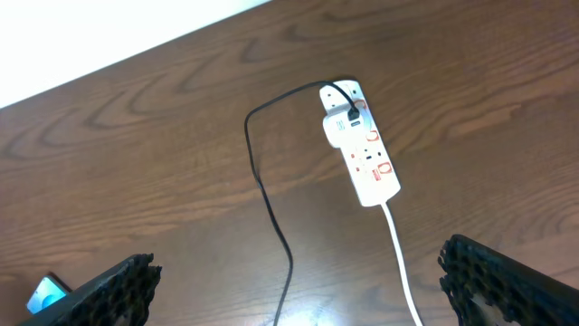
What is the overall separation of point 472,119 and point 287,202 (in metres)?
0.327

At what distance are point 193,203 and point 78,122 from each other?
0.984 ft

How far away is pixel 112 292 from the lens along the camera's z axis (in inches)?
2.88

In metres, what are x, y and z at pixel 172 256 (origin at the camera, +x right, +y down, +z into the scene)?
(-0.199, 0.166, 0.510)

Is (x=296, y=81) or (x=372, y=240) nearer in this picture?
(x=372, y=240)

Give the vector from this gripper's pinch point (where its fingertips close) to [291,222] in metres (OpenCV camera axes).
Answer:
(0.009, 0.066, 0.392)

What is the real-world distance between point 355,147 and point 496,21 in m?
0.322

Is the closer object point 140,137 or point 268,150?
point 268,150

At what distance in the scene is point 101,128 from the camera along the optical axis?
571 millimetres

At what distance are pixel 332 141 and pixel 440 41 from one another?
26.4 centimetres

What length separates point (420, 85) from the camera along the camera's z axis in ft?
1.605

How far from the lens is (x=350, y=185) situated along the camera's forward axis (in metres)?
0.481

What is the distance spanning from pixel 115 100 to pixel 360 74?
472 mm

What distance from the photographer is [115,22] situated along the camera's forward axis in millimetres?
496

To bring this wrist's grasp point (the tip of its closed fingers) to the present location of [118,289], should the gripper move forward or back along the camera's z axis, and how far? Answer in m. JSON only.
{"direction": "back", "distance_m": 0.019}

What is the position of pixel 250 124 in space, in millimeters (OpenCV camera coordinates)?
(-65, -66, 524)

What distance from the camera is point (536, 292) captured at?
61 millimetres

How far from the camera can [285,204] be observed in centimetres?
49.3

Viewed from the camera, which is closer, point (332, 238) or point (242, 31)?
point (332, 238)

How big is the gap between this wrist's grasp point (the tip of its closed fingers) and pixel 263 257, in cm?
41.2

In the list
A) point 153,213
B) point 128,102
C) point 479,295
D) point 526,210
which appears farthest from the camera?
point 128,102

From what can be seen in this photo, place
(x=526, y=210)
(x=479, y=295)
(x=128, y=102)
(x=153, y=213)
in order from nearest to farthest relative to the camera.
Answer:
1. (x=479, y=295)
2. (x=526, y=210)
3. (x=153, y=213)
4. (x=128, y=102)

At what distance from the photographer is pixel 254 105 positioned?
0.529 m

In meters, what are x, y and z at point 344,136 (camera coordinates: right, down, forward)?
(0.086, -0.038, 0.440)

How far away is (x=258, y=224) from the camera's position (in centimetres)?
49.6

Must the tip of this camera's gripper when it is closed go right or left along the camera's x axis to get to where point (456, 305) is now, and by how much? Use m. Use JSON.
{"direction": "right", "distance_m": 0.051}

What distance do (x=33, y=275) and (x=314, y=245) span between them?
0.532 m
